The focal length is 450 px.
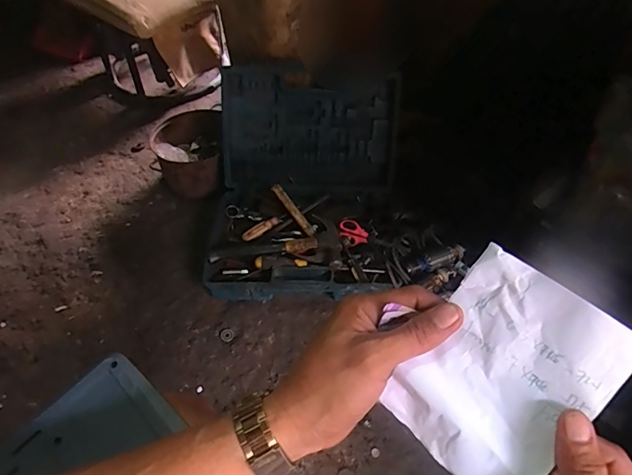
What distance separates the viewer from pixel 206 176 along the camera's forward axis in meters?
1.14

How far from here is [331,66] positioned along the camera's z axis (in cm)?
100.6

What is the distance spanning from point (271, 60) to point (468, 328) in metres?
0.86

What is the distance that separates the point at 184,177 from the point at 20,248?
399 millimetres

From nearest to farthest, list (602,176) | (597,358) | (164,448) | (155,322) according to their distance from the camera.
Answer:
(597,358) → (164,448) → (602,176) → (155,322)

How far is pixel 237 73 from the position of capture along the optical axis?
1002mm

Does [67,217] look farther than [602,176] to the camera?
Yes

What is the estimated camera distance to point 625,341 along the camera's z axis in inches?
9.68

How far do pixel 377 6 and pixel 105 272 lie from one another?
2.737 ft

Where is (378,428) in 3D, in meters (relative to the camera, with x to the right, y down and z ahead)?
(0.113, 0.345, 0.805)

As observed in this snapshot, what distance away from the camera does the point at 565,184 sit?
84.2 cm

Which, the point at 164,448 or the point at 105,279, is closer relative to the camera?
the point at 164,448

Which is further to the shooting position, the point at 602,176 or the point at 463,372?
the point at 602,176

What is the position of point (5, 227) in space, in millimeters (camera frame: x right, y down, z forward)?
(-744, -24, 1070)

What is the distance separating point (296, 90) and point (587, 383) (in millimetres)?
904

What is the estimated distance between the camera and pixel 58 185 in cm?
115.7

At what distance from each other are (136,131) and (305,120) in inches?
22.52

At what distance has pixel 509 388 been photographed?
0.886ft

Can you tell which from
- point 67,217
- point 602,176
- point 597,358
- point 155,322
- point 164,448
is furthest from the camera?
point 67,217

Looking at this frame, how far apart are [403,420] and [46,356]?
819mm

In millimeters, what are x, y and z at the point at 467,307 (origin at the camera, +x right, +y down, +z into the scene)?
(96, 44, 283)

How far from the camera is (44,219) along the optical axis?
1.09 m

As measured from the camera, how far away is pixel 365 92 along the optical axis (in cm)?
103.0
